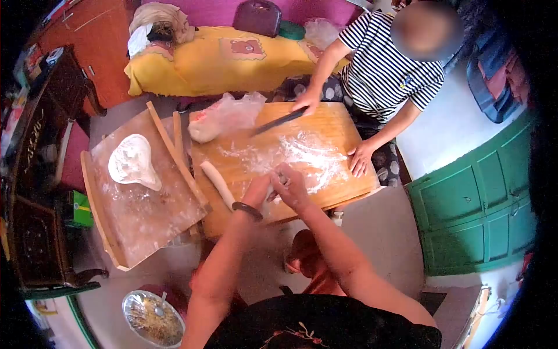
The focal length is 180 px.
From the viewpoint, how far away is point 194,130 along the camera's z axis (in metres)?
0.534

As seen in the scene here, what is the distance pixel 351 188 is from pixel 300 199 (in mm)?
327

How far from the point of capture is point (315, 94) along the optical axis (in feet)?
1.920

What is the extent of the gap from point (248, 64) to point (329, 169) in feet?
2.241

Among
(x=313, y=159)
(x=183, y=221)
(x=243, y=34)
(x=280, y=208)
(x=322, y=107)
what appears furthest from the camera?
(x=243, y=34)

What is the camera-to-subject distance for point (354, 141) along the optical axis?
0.706 metres

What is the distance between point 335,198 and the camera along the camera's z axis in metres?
0.600

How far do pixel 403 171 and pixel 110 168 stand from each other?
5.868 feet

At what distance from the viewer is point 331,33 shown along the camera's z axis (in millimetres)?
981

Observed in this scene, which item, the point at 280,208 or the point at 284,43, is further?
the point at 284,43

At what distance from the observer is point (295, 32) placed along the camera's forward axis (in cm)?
94.9

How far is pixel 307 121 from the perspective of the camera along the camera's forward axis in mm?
669

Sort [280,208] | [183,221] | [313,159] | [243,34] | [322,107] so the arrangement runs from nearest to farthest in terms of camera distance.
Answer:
[183,221] < [280,208] < [313,159] < [322,107] < [243,34]

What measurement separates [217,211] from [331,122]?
569 mm

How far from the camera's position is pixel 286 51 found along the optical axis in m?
0.892

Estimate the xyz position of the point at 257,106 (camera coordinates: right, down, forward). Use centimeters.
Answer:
(-3.6, -21.3, 54.2)

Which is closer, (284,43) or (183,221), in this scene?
(183,221)

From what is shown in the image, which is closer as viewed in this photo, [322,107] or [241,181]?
[241,181]

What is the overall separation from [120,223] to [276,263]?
786 mm

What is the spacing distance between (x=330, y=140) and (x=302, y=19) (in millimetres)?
1017

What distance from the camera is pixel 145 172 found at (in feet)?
1.178

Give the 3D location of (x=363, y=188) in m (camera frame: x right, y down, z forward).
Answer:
(0.377, 0.059, 0.643)

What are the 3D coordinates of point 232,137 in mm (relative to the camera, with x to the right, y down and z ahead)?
(-119, -119, 574)
